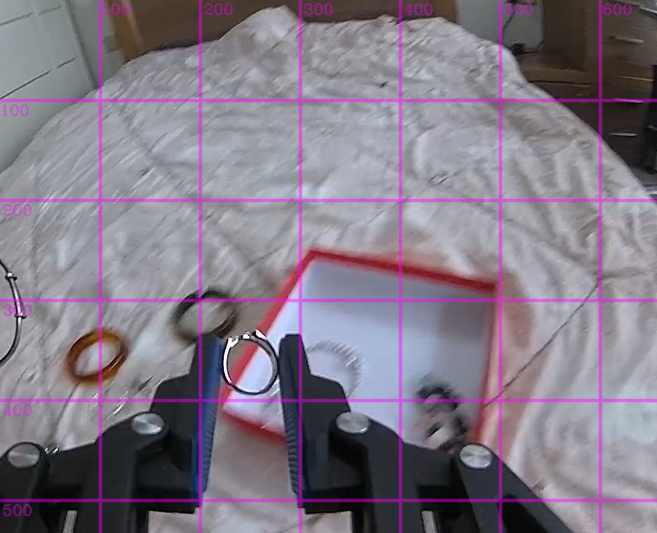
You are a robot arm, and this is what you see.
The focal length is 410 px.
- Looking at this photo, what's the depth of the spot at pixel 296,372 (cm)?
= 10.0
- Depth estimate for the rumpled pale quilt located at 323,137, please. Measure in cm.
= 74.5
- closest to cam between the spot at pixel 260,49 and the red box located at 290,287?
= red box located at 290,287
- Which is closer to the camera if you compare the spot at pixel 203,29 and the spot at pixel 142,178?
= spot at pixel 142,178
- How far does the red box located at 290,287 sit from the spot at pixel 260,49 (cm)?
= 105.5
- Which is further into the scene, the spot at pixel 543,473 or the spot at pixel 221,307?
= spot at pixel 221,307
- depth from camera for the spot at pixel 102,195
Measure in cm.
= 68.0
